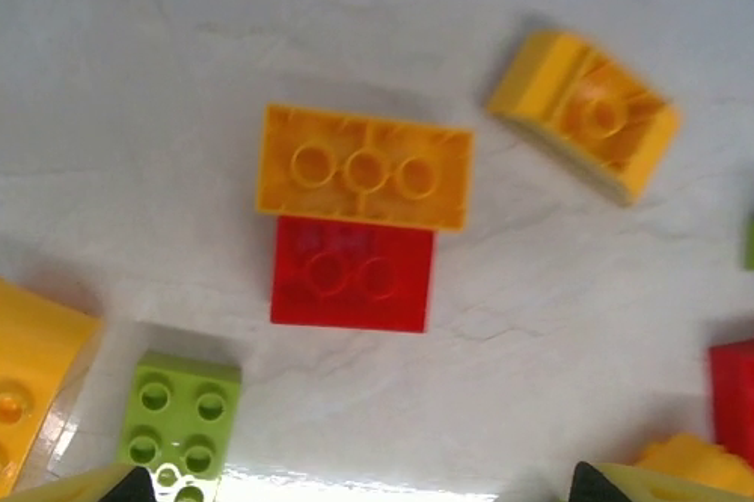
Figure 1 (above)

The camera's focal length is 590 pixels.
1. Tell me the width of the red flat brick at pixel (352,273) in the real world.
3.1 centimetres.
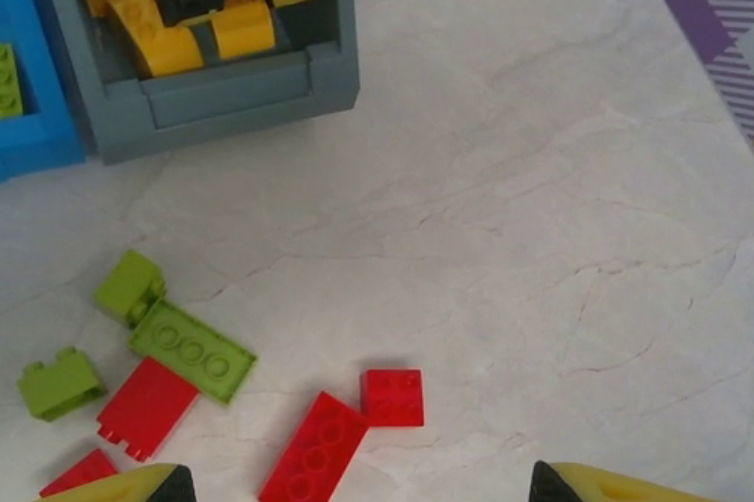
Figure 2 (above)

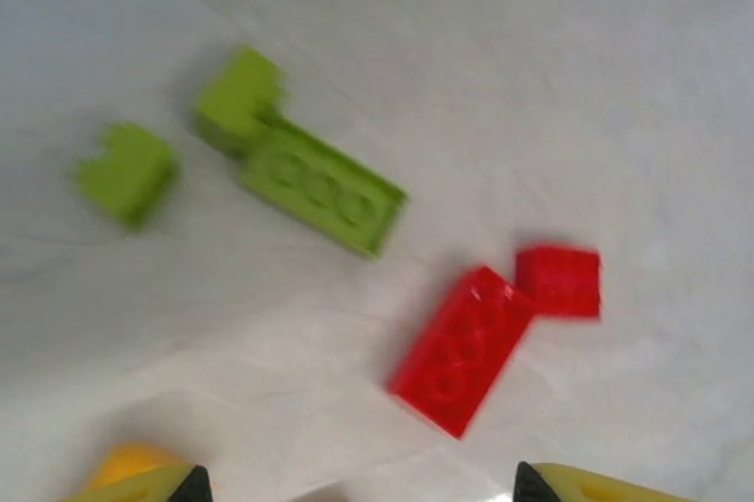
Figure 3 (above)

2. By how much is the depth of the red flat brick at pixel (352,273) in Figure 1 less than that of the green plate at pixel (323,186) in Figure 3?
6.4 centimetres.
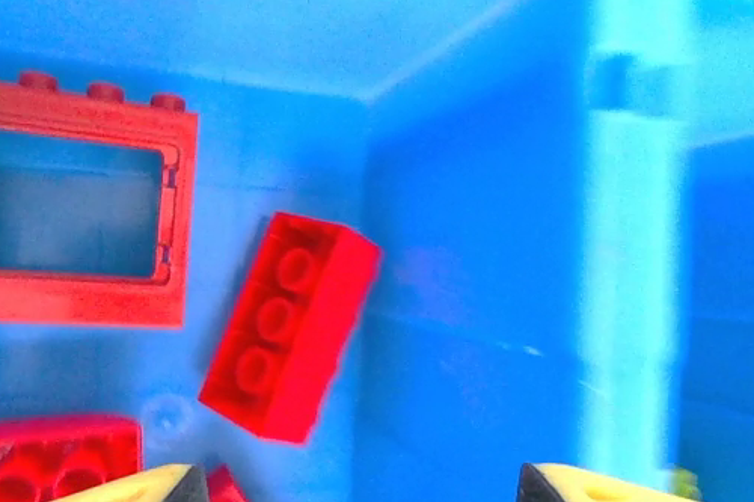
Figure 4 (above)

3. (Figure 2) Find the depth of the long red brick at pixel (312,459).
30.4 centimetres.
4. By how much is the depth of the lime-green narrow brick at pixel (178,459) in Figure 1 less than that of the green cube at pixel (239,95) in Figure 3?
4.0 centimetres.
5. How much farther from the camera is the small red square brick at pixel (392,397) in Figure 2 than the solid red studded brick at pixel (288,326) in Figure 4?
15.3 centimetres.
